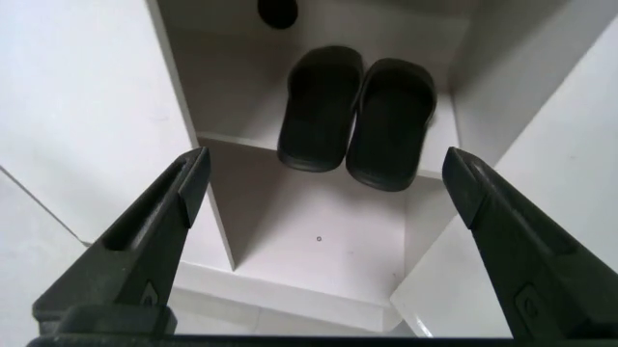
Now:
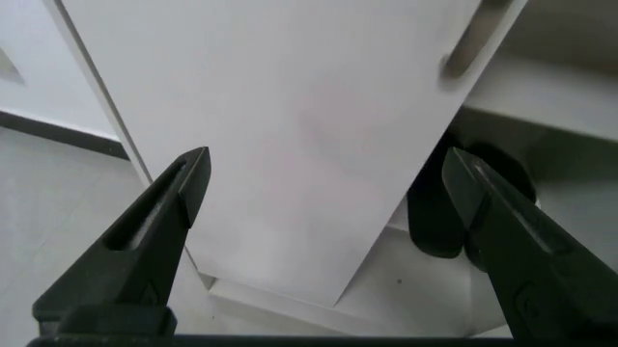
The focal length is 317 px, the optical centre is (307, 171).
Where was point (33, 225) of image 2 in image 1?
out of view
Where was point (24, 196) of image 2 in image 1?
out of view
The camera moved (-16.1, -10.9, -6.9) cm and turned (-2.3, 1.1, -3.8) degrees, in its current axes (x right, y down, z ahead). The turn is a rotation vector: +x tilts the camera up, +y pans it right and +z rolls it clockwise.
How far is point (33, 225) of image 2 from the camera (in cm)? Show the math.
Same point in image 1: out of view, so can't triangulate
Depth by eye ≈ 72.8 cm
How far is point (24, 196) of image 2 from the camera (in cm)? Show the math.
Same point in image 1: out of view, so can't triangulate
Depth by eye ≈ 77.6 cm
